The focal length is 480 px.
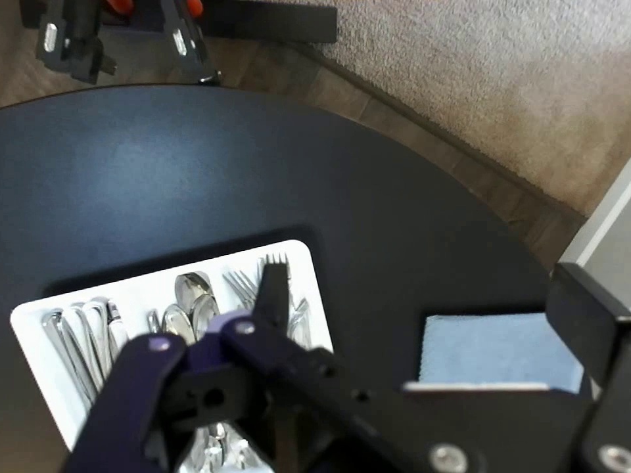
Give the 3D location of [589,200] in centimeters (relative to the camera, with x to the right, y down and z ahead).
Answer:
(77.7, -10.2, 134.3)

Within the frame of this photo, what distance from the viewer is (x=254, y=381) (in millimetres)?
106

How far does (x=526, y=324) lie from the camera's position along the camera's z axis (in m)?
0.563

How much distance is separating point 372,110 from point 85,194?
86.5 centimetres

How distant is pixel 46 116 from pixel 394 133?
2.982 feet

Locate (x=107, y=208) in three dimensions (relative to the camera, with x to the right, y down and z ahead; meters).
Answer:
(-0.210, -0.028, 0.497)

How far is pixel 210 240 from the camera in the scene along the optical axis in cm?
51.6

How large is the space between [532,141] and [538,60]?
20.5cm

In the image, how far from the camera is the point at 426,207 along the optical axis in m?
0.531

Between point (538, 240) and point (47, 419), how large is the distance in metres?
1.257

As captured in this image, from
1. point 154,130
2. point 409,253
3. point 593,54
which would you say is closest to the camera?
point 154,130

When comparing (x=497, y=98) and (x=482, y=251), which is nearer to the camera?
(x=482, y=251)

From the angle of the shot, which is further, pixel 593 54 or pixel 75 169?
pixel 593 54

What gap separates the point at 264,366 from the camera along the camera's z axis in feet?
0.322

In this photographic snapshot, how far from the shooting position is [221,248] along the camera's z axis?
1.705ft

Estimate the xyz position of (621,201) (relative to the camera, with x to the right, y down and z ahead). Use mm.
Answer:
(840, -97, 1296)

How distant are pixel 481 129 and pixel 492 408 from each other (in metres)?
1.272

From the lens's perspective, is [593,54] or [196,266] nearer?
[196,266]

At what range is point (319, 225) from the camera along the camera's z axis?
0.523m

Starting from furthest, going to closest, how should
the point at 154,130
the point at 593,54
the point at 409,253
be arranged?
the point at 593,54 → the point at 409,253 → the point at 154,130

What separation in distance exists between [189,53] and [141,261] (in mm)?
227

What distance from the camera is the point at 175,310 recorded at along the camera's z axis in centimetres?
52.1

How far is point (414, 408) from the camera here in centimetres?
7.9
